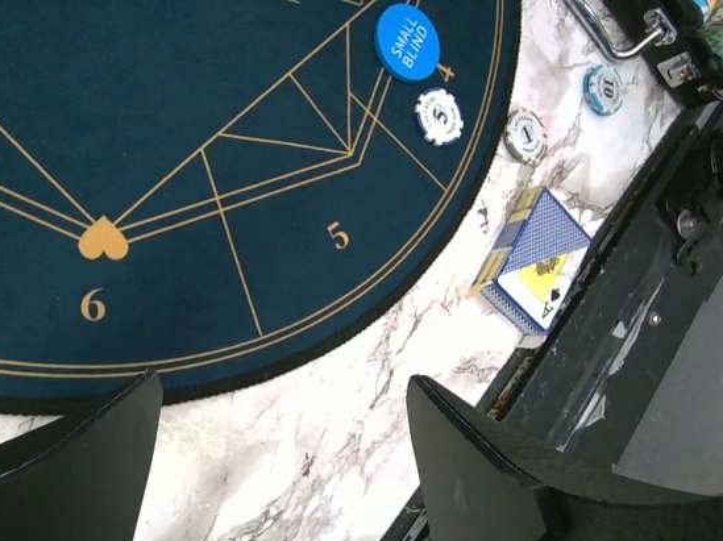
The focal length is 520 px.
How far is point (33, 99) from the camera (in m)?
0.25
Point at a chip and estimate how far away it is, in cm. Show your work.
Pixel: (437, 111)
Endpoints: (427, 89), (450, 143)
Size in the image = √((450 - 427)² + (143 - 89)²) = 59 px
Actual size ≈ 3.9 cm
Depth = focal length · actual size / size in the image = 520 · 3.9 / 59 = 34.4 cm
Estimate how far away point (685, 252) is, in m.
0.48
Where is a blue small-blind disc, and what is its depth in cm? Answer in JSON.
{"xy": [404, 33], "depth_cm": 33.8}
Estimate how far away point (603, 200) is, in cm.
43.8
